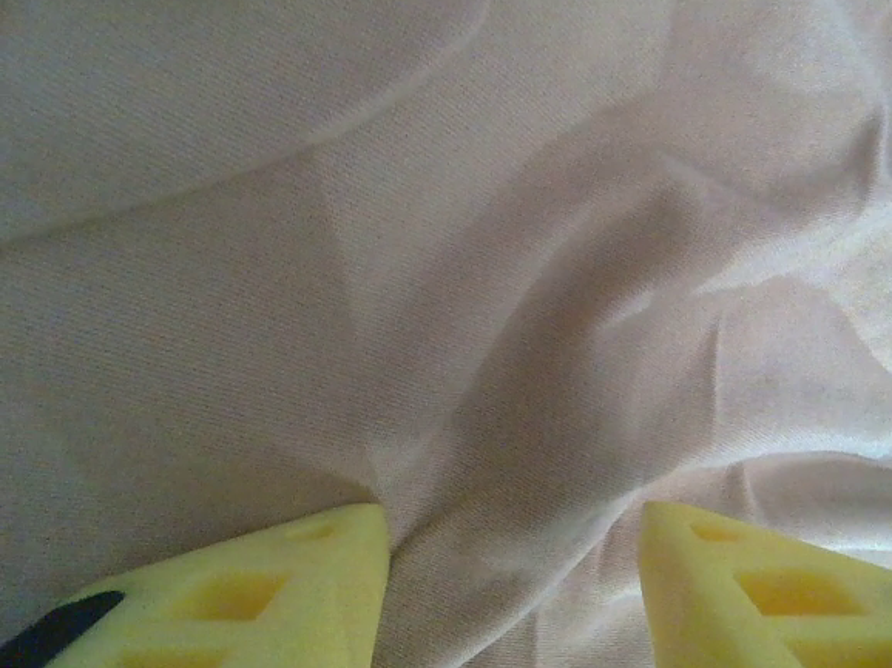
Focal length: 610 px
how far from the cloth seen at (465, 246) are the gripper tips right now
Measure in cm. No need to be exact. 4 cm.
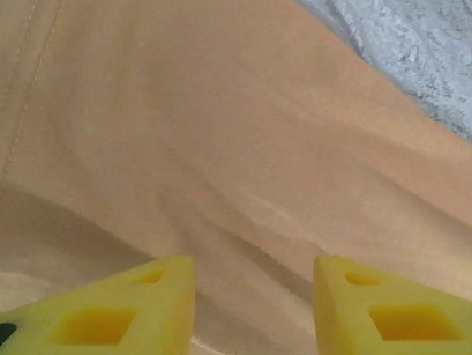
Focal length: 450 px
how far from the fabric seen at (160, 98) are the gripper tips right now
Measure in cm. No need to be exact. 7 cm.
